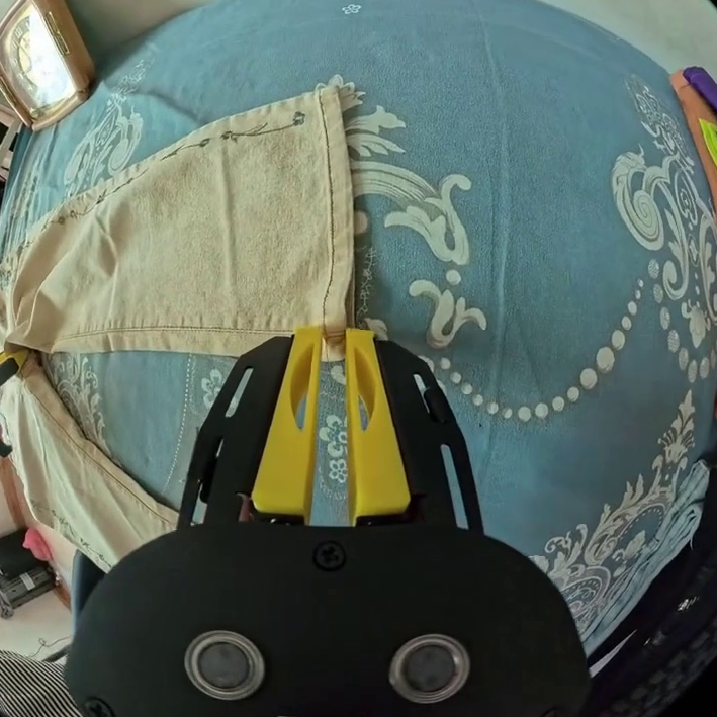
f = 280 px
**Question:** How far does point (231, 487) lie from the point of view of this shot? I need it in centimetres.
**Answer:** 6.0 cm

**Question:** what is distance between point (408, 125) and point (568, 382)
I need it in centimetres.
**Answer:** 20.1 cm

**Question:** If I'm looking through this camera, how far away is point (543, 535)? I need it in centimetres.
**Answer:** 16.4 cm

